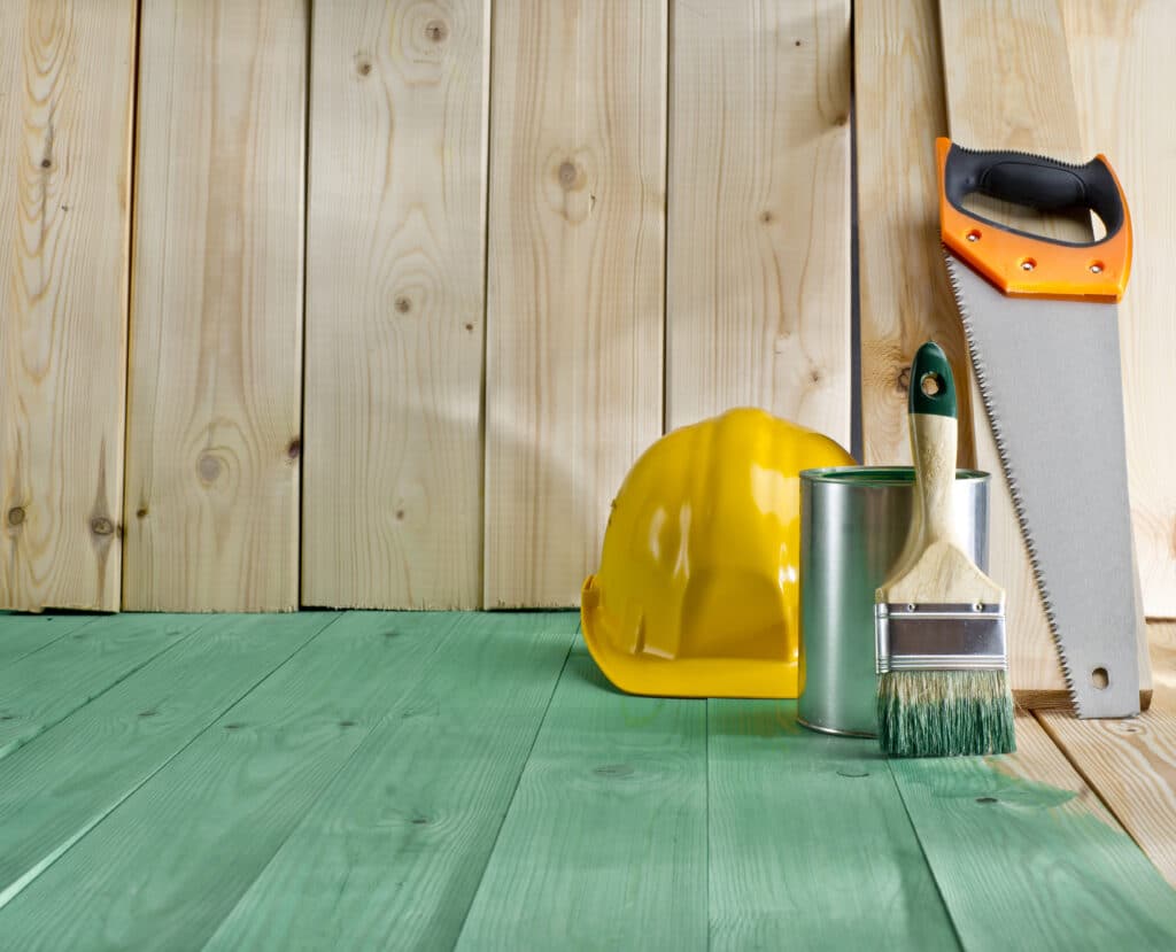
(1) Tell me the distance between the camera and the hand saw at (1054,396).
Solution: The depth is 1.4 m.
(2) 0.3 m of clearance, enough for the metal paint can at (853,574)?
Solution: yes
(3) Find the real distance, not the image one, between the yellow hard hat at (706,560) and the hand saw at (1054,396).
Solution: I get 0.3 m.
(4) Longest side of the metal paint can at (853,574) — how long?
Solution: I'd put the metal paint can at (853,574) at 0.2 m.
